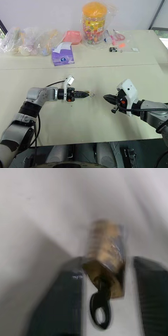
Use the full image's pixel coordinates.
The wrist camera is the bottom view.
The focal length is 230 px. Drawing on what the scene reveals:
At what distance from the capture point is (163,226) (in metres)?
0.23

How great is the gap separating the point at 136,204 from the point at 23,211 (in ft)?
0.41

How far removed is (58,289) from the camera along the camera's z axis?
7.2 cm

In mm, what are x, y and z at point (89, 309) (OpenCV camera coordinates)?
(2, 24, 96)

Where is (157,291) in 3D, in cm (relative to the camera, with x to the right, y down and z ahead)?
(2.3, 1.2, 7.3)

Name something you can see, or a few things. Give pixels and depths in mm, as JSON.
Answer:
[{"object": "brass padlock", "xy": [105, 257], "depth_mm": 93}, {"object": "key", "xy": [99, 309], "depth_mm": 91}]

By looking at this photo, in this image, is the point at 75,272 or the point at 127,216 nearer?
the point at 75,272

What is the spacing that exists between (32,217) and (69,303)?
48 mm

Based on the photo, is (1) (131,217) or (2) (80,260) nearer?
(2) (80,260)

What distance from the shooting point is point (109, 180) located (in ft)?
0.57

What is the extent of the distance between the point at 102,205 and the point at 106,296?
7.8cm

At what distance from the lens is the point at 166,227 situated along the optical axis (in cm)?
23.3

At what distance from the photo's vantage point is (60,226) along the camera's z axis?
4.41 inches

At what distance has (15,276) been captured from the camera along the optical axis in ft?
0.27

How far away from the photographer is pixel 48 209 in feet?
0.36

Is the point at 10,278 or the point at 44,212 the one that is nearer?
the point at 10,278

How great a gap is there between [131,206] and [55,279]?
5.08 inches

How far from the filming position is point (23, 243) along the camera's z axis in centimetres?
9.1
